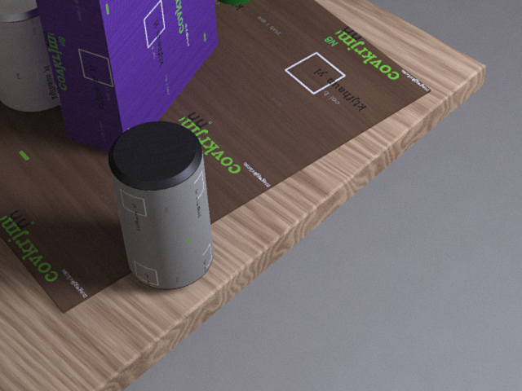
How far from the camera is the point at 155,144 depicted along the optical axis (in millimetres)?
808

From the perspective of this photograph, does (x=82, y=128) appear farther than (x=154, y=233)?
Yes

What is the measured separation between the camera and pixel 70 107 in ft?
3.13

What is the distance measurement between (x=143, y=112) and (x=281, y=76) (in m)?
0.14

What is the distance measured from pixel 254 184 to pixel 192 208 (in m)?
0.14

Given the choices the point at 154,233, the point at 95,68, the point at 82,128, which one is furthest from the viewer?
the point at 82,128

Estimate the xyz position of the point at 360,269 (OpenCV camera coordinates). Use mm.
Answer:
(148, 110, 1713)

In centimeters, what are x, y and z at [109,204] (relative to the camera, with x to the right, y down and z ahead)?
(-12.3, 0.7, 93.5)

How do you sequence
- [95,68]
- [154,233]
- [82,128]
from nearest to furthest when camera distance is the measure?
1. [154,233]
2. [95,68]
3. [82,128]

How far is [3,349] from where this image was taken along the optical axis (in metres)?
0.85

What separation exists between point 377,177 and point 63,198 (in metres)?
0.96

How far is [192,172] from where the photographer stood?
0.79m

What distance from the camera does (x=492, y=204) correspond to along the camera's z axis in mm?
1787

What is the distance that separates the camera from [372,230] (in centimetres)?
176.0

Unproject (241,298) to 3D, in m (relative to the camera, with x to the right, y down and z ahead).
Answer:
(-0.029, 0.151, 1.685)

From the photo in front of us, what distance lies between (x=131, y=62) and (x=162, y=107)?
87 millimetres

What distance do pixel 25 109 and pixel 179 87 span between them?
135 millimetres

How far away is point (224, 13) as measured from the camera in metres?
1.09

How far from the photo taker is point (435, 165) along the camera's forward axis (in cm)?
184.4

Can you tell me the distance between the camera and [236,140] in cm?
97.7

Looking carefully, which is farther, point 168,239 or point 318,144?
point 318,144

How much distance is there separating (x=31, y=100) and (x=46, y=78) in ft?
0.09
